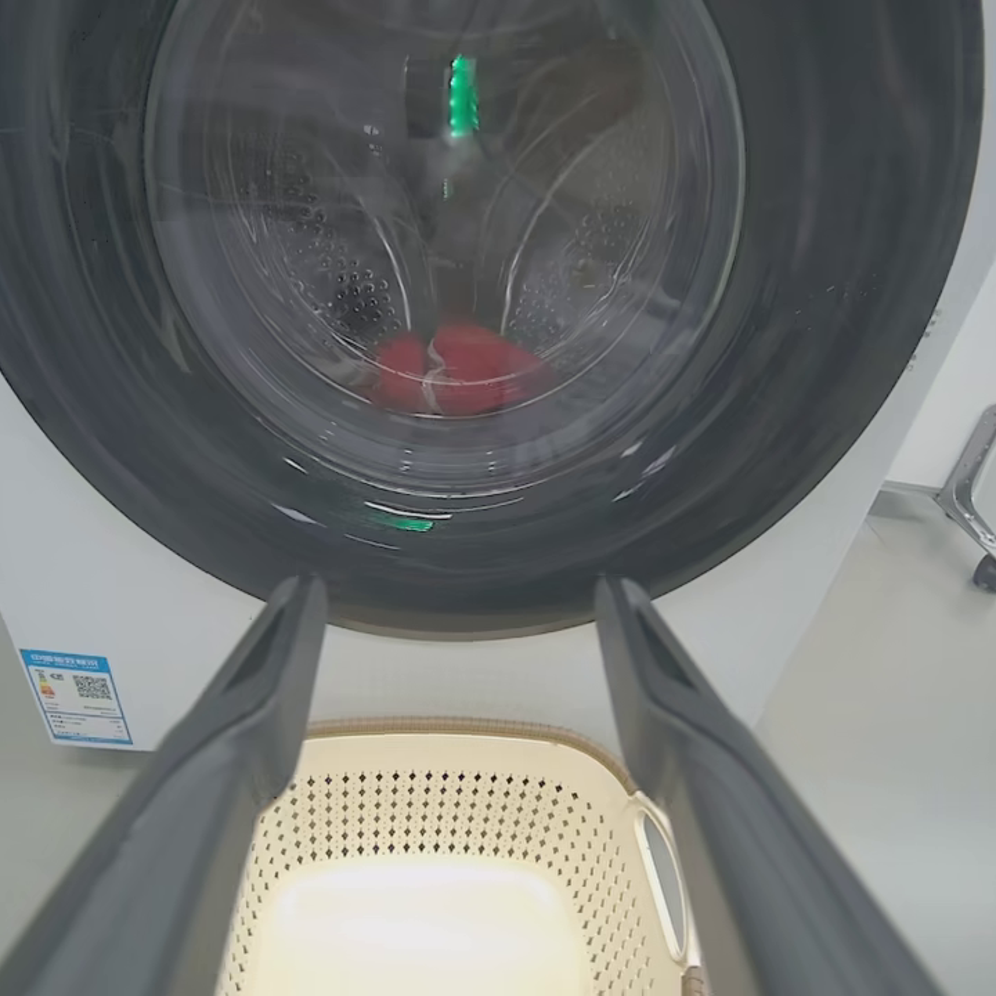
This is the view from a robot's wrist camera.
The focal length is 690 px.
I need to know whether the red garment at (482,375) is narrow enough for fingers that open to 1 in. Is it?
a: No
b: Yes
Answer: a
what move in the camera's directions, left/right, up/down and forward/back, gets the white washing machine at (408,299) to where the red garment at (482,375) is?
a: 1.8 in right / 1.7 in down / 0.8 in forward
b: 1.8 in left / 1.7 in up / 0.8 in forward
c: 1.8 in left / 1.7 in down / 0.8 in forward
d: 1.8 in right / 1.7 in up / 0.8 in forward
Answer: a
